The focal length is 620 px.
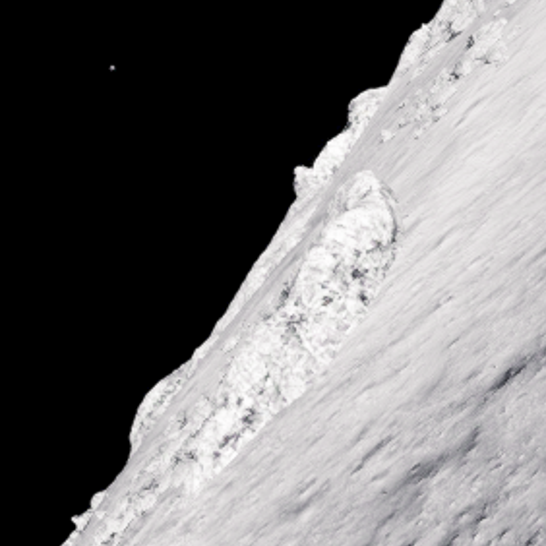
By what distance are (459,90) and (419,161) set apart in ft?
18.8

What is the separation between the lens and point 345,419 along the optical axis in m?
15.0

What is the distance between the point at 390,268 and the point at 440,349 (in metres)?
7.68

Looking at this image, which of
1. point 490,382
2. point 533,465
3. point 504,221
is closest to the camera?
point 533,465

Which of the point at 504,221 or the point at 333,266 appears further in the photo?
the point at 333,266

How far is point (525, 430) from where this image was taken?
8.52 m

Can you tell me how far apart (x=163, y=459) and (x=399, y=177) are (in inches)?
615

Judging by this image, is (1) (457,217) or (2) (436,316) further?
(1) (457,217)

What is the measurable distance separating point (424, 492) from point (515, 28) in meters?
27.5

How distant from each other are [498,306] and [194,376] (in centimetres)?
2152

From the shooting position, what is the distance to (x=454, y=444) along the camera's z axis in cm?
1001

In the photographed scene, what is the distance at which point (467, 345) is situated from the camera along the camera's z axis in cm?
1269

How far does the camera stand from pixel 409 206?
79.4 ft

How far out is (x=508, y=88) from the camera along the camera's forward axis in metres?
25.6

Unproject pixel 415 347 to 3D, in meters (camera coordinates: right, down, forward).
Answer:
(3.56, 1.88, 14.97)

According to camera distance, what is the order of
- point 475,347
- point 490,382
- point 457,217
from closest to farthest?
point 490,382 → point 475,347 → point 457,217

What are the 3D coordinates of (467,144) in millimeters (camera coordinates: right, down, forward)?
(7749, -4981, 24402)

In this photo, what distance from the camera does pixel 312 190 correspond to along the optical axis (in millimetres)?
42990

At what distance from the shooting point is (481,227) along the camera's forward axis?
58.7 ft

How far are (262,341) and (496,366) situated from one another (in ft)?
33.2

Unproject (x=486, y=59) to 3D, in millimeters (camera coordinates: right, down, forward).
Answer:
(10331, -10095, 29865)

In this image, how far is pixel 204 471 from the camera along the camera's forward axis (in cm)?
1960

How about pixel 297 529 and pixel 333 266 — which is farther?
pixel 333 266
